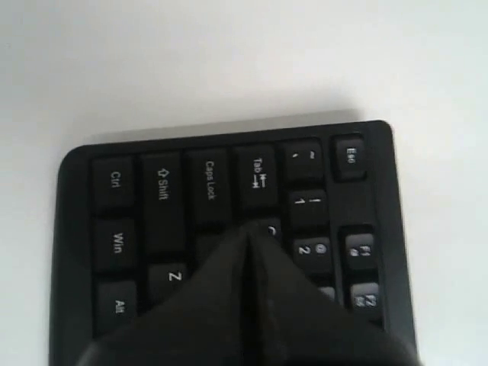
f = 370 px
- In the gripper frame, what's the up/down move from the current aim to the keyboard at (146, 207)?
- 0.007m up.
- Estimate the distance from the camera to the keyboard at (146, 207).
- 0.147m.
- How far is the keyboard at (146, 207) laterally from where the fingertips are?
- 0.039m left.
